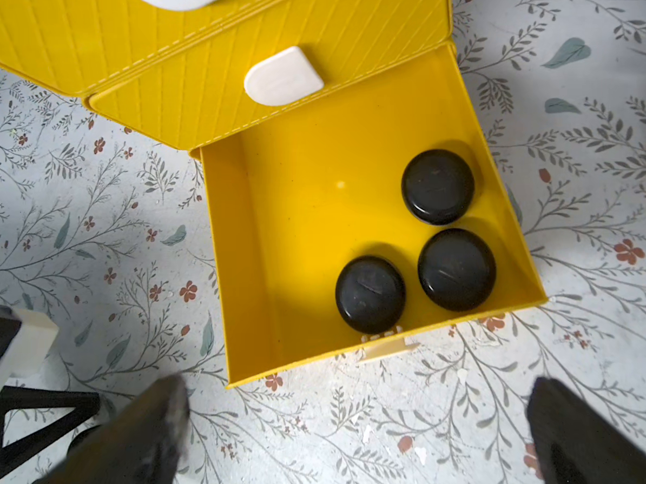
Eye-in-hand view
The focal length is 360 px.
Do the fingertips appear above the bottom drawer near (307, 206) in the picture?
No.

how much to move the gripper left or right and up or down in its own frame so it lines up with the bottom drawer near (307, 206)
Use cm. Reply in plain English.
In the gripper frame, pointing the fingers straight at the bottom drawer near (307, 206) calls for a shift of 4.6 centimeters left and 5.5 centimeters down.

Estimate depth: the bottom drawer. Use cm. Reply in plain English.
The distance from the camera to the bottom drawer is 29.5 centimeters.

